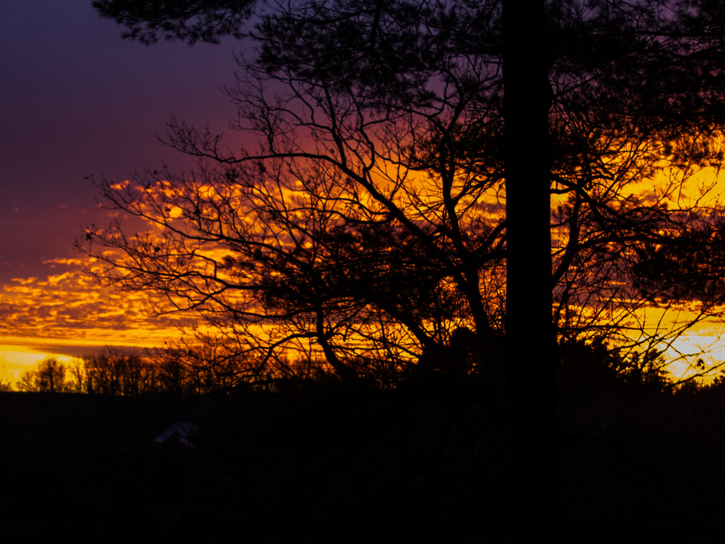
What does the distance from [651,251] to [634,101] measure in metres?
1.12

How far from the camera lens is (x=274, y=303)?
25.5 feet

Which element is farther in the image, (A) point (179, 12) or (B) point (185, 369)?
(B) point (185, 369)

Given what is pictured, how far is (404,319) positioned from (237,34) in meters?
2.64

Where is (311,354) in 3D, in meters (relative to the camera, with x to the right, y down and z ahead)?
(-0.49, 0.82, 8.87)

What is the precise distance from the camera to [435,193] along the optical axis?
948 centimetres

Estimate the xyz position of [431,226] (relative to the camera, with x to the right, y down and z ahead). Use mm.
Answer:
(697, -445, 8998)

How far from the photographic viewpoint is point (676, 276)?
21.8 feet

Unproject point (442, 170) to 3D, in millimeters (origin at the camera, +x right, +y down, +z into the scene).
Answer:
(762, -953, 8512)

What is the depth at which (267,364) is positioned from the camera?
8.63 metres

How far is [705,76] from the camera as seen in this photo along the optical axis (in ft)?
20.4

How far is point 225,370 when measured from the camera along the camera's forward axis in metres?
8.61

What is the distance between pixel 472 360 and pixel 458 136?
2.10 metres

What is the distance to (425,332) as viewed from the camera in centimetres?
832

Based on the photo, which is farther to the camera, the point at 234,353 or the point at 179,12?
the point at 234,353

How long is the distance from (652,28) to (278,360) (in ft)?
14.7

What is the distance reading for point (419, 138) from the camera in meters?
8.74

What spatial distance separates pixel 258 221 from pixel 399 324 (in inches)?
72.4

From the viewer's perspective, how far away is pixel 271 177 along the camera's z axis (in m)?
9.60

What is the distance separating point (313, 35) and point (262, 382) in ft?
10.6

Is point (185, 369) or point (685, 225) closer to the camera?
point (685, 225)
